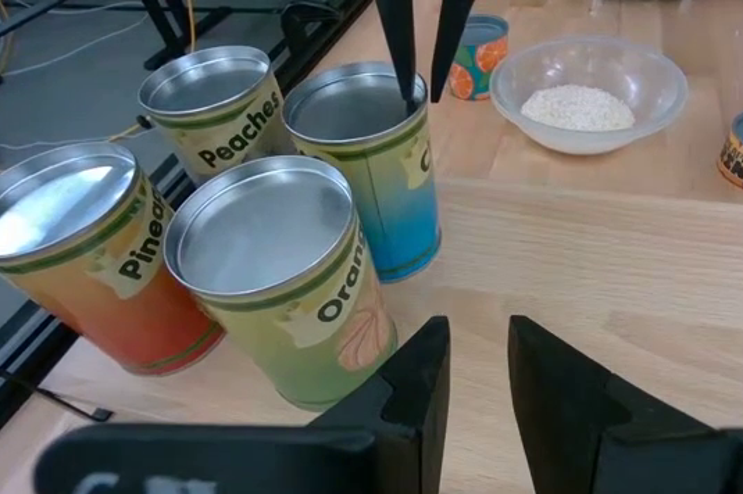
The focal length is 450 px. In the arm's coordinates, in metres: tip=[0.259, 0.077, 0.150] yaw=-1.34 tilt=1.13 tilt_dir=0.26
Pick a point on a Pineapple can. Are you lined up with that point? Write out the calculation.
Pineapple can: at (70, 264)
Spot straight below the gripper: (477, 482)
Error right in the picture ≈ -0.151 m
Error up in the picture ≈ 0.053 m
Picture right, in the arm's axes = (cos(yaw), sin(yaw)) = (cos(-1.34), sin(-1.34)) = (0.229, -0.973)
Picture up, in the arm's axes = (-sin(yaw), cos(yaw)) = (0.973, 0.229)
Move = error right × picture right + error up × picture up = -0.151 × (0.229, -0.973) + 0.053 × (0.973, 0.229) = (0.017, 0.159) m
Target = tip + move = (0.259, 0.077) + (0.017, 0.159) = (0.276, 0.236) m
Length of the move = √(0.017² + 0.159²) = 0.160 m
Lined up (within 0.02 m)? 0.160 ≥ 0.02, so no
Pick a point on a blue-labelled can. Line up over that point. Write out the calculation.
Blue-labelled can: at (382, 181)
Spot straight below the gripper: (477, 482)
Error right in the picture ≈ -0.035 m
Error up in the picture ≈ 0.103 m
Picture right, in the arm's axes = (cos(yaw), sin(yaw)) = (cos(-1.34), sin(-1.34)) = (0.229, -0.973)
Picture up, in the arm's axes = (-sin(yaw), cos(yaw)) = (0.973, 0.229)
Move = error right × picture right + error up × picture up = -0.035 × (0.229, -0.973) + 0.103 × (0.973, 0.229) = (0.092, 0.058) m
Target = tip + move = (0.259, 0.077) + (0.092, 0.058) = (0.351, 0.135) m
Length of the move = √(0.092² + 0.058²) = 0.109 m
Lined up to begin with (within 0.02 m)? 0.109 ≥ 0.02, so no
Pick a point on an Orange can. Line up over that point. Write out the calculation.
Orange can: at (286, 283)
Spot straight below the gripper: (477, 482)
Error right in the picture ≈ -0.057 m
Error up in the picture ≈ 0.028 m
Picture right, in the arm's axes = (cos(yaw), sin(yaw)) = (cos(-1.34), sin(-1.34)) = (0.229, -0.973)
Picture up, in the arm's axes = (-sin(yaw), cos(yaw)) = (0.973, 0.229)
Move = error right × picture right + error up × picture up = -0.057 × (0.229, -0.973) + 0.028 × (0.973, 0.229) = (0.014, 0.062) m
Target = tip + move = (0.259, 0.077) + (0.014, 0.062) = (0.273, 0.139) m
Length of the move = √(0.014² + 0.062²) = 0.064 m
Lined up to begin with (within 0.02 m)? 0.064 ≥ 0.02, so no
